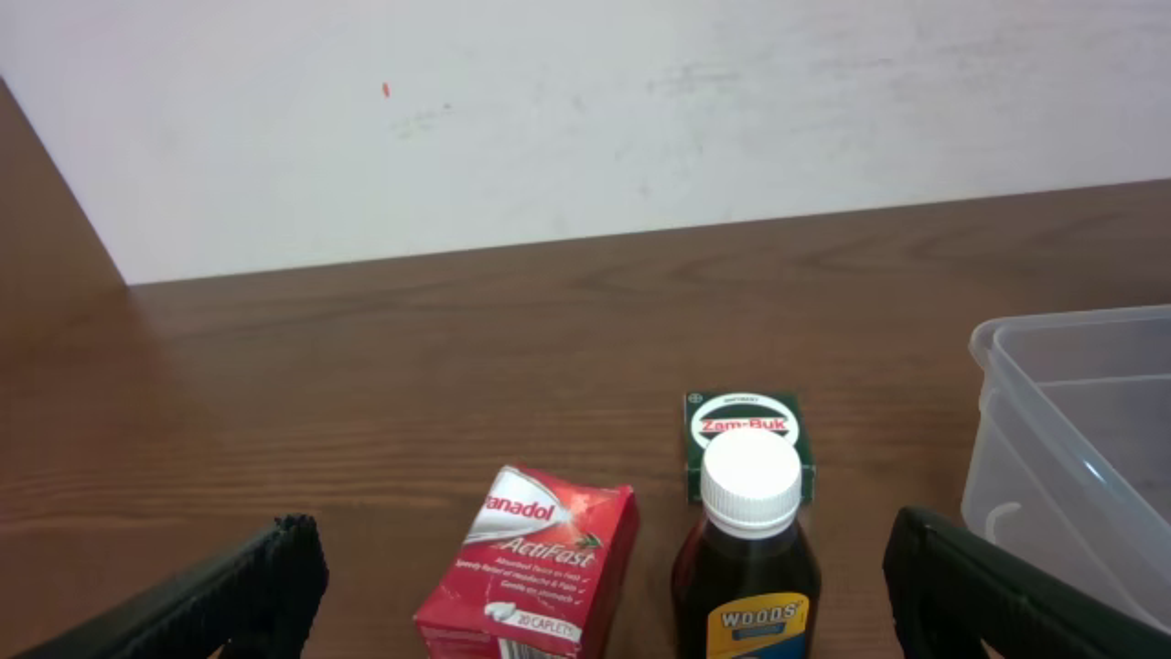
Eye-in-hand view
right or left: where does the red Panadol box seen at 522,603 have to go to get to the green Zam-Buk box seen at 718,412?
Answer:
right
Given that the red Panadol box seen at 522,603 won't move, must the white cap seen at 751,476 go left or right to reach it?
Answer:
left
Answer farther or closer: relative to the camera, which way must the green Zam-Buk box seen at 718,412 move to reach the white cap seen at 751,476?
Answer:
closer
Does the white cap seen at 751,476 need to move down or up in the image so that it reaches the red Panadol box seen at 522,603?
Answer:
down
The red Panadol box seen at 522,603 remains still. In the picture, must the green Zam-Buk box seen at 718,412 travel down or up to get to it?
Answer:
down
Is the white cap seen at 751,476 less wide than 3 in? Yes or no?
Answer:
yes
